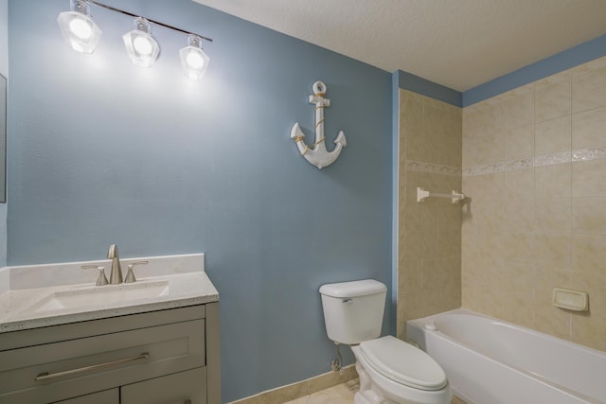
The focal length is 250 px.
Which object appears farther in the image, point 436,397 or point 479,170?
point 479,170

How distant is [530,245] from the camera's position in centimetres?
191

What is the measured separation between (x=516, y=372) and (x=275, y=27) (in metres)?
2.42

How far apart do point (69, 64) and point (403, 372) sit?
7.08 ft

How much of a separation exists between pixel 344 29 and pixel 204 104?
983 millimetres

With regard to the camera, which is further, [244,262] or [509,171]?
[509,171]

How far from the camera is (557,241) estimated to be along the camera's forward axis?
1.78 metres

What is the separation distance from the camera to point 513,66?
1.97m

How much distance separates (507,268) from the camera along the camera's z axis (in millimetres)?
2045

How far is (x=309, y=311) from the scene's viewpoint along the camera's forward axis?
1.69 metres

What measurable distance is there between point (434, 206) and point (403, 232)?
41cm

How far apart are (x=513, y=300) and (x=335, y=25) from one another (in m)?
2.40

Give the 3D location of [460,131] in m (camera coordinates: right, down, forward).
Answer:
(1.47, -0.65, 2.36)

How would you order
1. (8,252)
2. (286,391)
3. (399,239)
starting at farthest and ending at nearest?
(399,239) > (286,391) > (8,252)

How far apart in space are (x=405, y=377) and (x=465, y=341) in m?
1.27

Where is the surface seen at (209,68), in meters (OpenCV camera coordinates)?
(-0.52, -0.75, 1.41)

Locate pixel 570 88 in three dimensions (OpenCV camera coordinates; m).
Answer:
(1.82, -0.78, 1.72)

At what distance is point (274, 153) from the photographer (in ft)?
5.20

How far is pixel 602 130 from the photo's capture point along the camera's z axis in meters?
1.59

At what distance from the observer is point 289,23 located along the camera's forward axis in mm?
1522

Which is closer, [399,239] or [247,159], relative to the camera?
[247,159]

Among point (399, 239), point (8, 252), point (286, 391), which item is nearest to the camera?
point (8, 252)

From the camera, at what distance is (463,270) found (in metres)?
2.34
